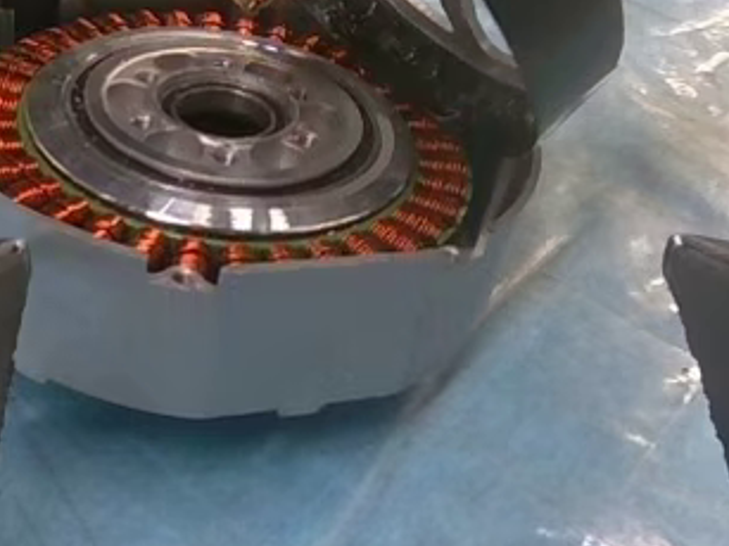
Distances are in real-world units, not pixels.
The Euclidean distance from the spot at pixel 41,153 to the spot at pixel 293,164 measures 3 cm.
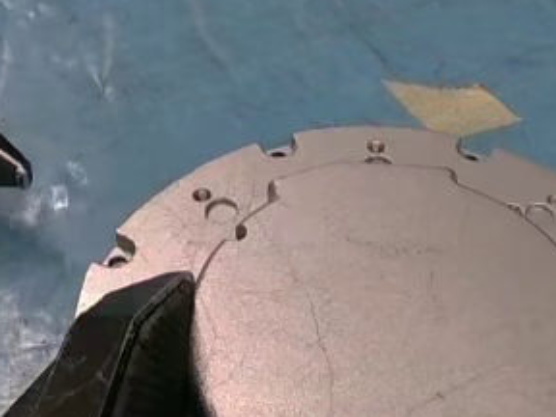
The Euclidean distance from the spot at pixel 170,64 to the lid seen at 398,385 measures 14 cm.
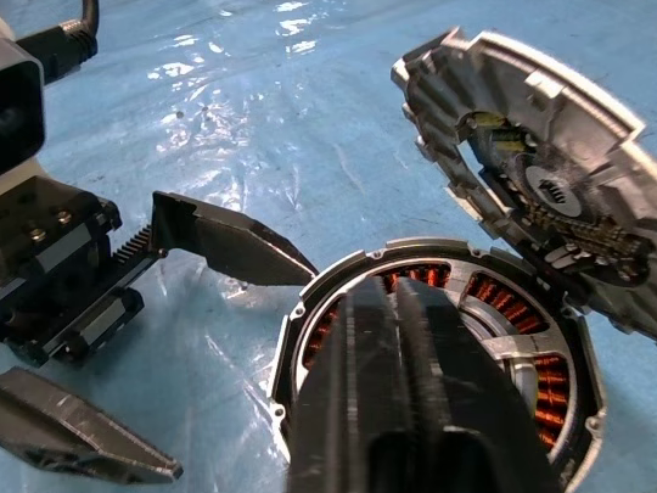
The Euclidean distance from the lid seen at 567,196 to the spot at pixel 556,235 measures 2 cm.
